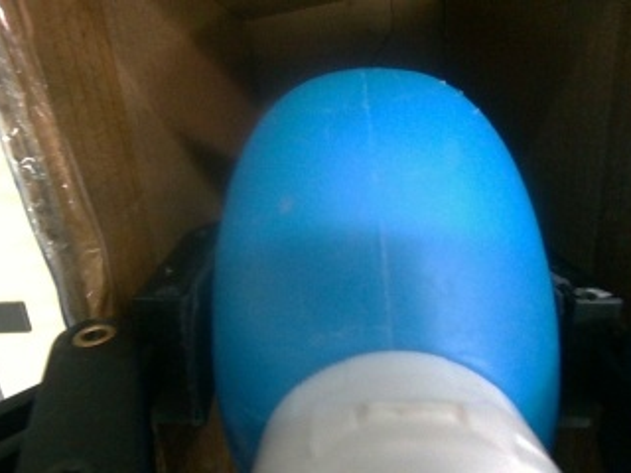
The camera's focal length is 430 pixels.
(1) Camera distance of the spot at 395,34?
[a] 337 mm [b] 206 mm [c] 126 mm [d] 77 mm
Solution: [b]
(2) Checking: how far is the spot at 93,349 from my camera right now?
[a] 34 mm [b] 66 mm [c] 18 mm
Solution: [b]
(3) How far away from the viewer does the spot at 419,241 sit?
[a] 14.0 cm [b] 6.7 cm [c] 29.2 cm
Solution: [b]
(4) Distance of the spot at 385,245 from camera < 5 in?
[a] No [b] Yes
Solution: [b]
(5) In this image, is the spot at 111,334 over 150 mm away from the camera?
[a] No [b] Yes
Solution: [a]
